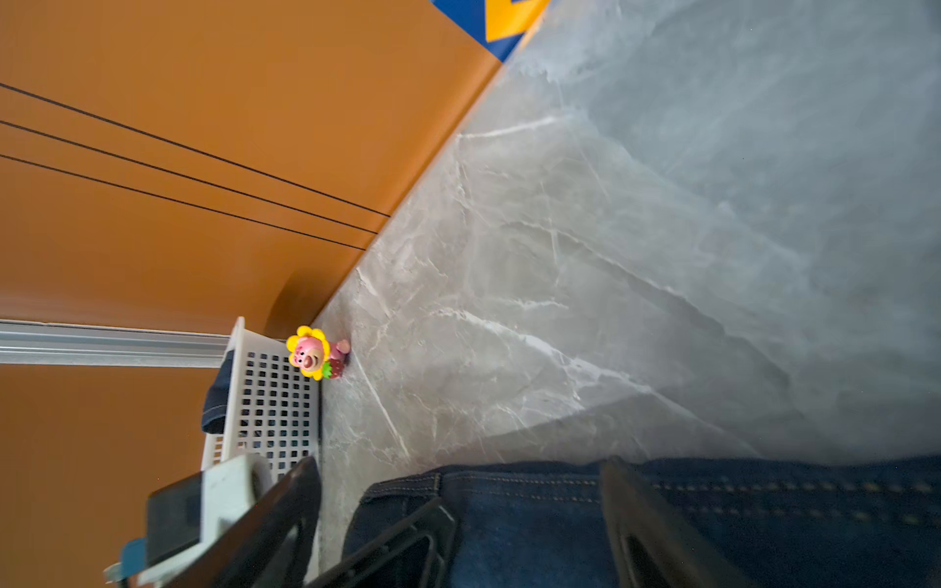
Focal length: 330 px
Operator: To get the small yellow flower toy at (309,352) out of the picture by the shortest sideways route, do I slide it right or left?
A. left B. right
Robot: A
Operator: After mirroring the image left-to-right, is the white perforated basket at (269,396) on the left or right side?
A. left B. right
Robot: B
